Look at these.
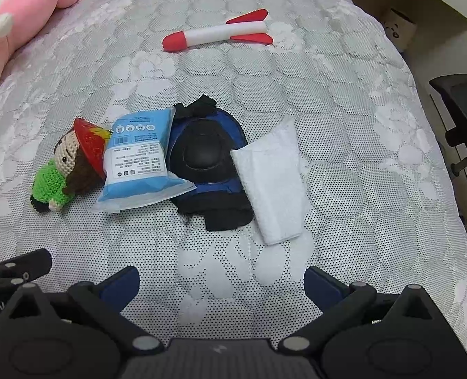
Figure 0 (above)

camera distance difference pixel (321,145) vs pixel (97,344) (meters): 0.25
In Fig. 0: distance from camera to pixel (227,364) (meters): 0.05
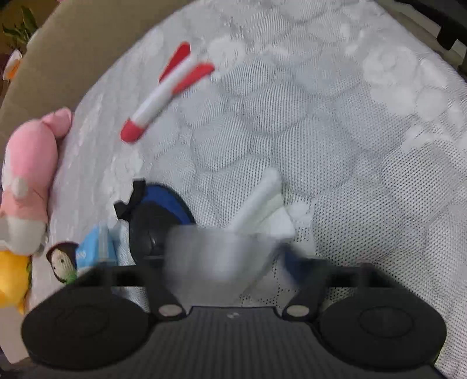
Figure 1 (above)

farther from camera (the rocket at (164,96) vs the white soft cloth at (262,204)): rocket
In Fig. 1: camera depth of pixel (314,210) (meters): 0.17
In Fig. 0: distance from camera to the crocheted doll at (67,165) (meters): 0.21
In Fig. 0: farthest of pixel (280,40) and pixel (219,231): pixel (280,40)
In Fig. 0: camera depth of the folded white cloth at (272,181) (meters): 0.25
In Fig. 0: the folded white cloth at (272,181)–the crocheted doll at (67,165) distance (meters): 0.20
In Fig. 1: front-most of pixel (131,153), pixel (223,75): pixel (223,75)
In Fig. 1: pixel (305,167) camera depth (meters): 0.18
